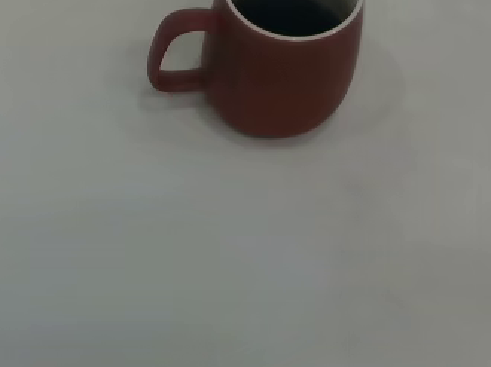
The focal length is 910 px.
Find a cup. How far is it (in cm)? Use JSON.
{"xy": [281, 48], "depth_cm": 50.0}
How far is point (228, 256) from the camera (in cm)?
54.4
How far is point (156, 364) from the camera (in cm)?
51.4
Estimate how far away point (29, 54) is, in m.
0.613
